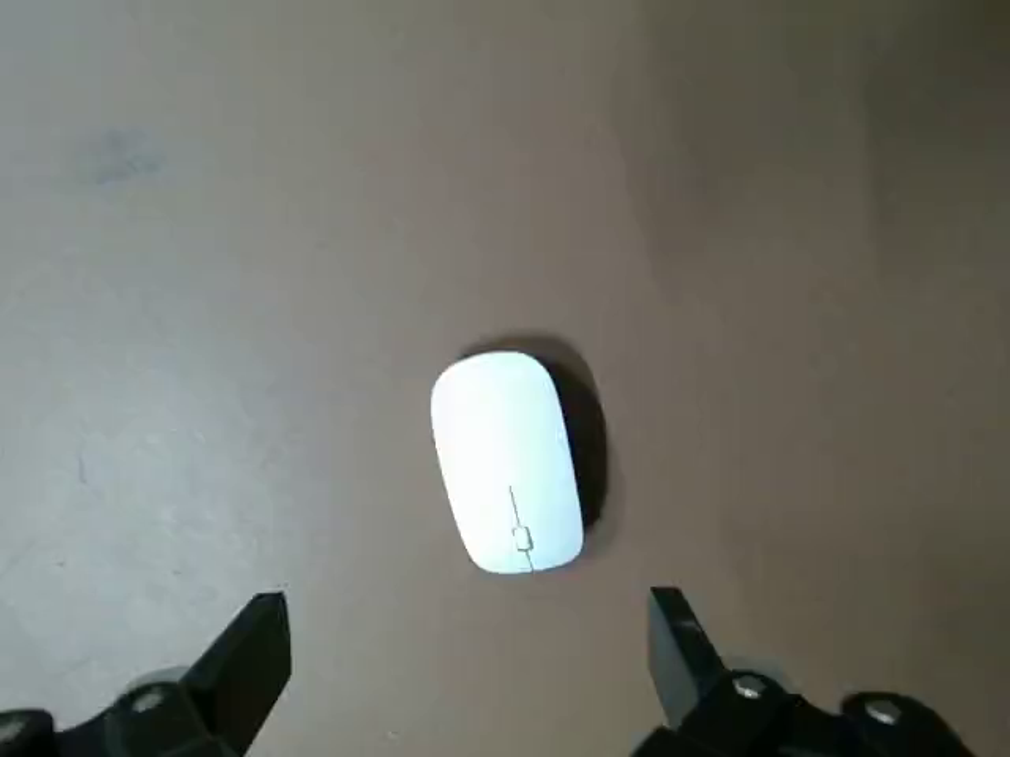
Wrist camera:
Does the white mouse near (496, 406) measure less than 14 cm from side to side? Yes.
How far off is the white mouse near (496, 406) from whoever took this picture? 0.264 m.
